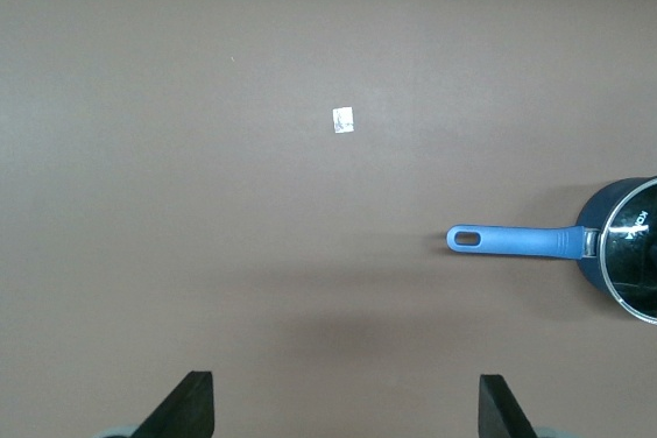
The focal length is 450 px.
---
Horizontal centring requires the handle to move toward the left.
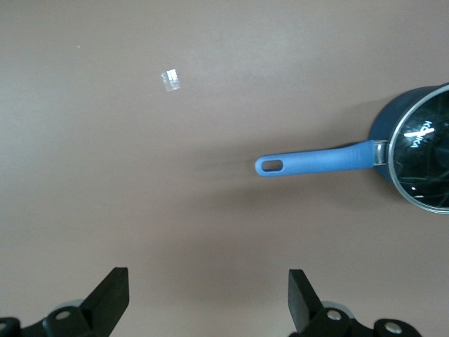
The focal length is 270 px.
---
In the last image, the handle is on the right.
